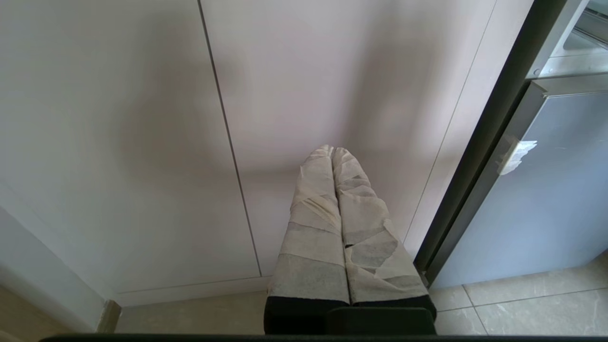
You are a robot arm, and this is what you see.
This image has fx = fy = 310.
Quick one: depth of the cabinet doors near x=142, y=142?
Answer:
0.569 m
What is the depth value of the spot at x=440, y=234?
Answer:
0.948 m
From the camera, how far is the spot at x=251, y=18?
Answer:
0.452 m
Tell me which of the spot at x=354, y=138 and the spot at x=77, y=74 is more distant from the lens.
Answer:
the spot at x=354, y=138
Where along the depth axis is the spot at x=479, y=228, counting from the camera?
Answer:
0.820 m
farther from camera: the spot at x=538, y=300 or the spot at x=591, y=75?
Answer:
the spot at x=538, y=300
